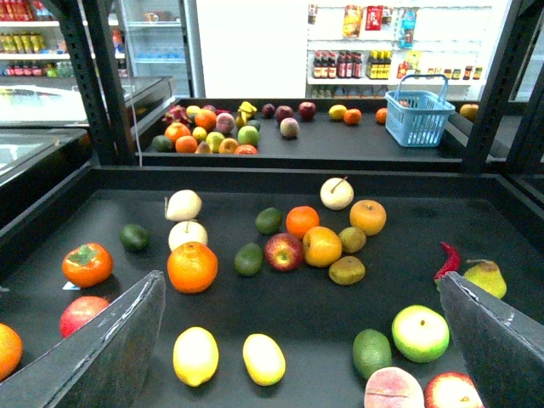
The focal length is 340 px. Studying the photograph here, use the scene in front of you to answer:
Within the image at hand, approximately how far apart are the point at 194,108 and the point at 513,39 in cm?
134.4

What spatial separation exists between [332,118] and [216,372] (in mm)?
1413

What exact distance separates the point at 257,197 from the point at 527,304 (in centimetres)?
66.6

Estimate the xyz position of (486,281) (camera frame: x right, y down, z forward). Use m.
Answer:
(0.385, 0.132, 0.602)

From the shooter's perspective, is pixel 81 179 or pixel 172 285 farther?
pixel 81 179

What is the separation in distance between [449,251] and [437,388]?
1.252 feet

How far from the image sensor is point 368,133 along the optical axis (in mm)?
1506

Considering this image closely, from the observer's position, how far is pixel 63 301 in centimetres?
64.2

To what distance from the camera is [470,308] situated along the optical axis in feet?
0.283

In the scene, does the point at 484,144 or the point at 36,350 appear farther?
the point at 484,144

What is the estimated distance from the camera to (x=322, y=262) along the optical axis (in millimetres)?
700

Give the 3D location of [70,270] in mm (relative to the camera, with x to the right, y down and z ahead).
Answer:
(-385, 120, 640)

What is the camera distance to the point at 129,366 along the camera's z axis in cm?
8.1

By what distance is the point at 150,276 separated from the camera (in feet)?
0.309

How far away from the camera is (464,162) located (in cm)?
102.3

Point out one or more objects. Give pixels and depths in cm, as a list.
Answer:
- red chilli (448,260): 71.2 cm
- black shelf (289,312): 61.6 cm
- persimmon (87,265): 64.4 cm
- green apple (419,332): 50.5 cm
- blue basket (417,116): 130.0 cm

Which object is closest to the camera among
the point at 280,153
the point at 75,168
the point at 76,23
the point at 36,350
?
the point at 36,350

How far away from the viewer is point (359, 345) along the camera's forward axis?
1.669 ft
